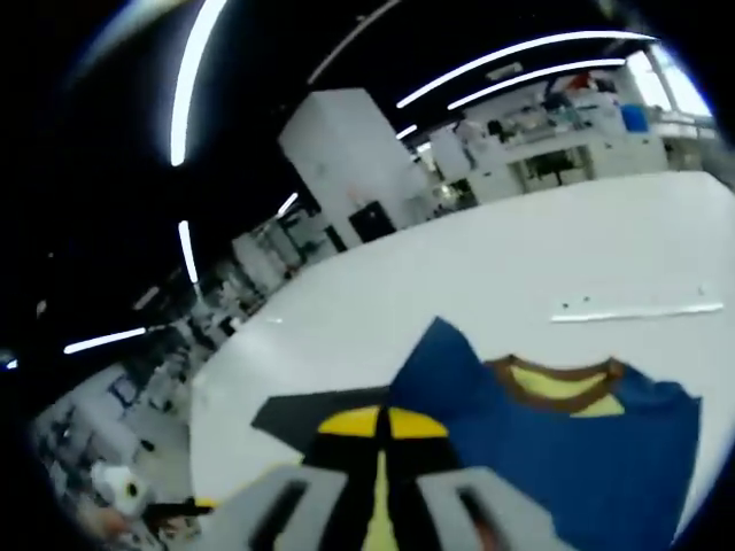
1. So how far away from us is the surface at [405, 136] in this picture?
4.73 m
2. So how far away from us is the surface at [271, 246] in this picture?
5.46 m
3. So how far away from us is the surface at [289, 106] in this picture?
2.50 m
